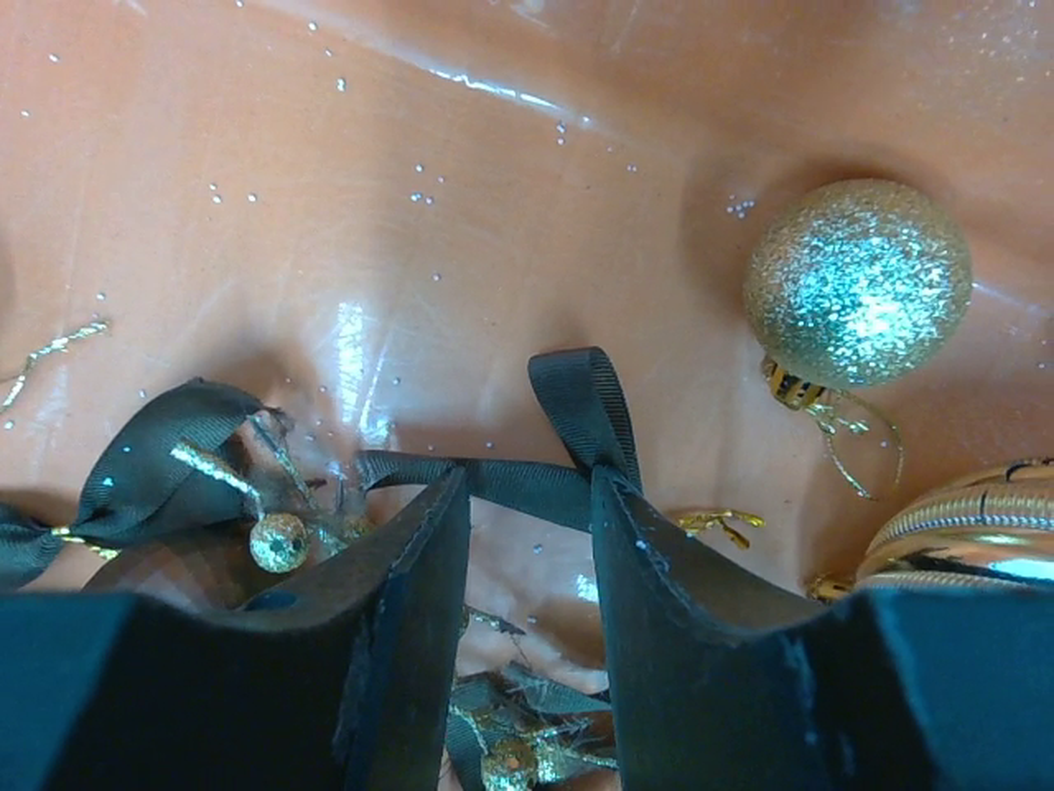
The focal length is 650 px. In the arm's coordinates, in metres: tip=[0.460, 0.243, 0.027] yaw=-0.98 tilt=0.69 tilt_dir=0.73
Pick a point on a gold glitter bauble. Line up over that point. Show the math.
Gold glitter bauble: pixel (858, 280)
Going straight down, the gripper lands at: (527, 482)
Offset right in the picture: about 0.059 m
Offset up in the picture: about 0.046 m
Picture right, in the arm's axes = (cos(yaw), sin(yaw)) = (cos(-0.98), sin(-0.98)) = (0.557, -0.830)
Picture up, in the arm's axes = (-sin(yaw), cos(yaw)) = (0.830, 0.557)
Move = offset right * picture right + offset up * picture up = 0.059 * (0.557, -0.830) + 0.046 * (0.830, 0.557) = (0.071, -0.023) m
Goal = tip + move = (0.460, 0.243) + (0.071, -0.023) = (0.531, 0.220) m
Distance to move = sqrt(0.071^2 + (-0.023)^2) = 0.075 m
Lined up already (within 0.02 m)? 0.075 >= 0.02, so no
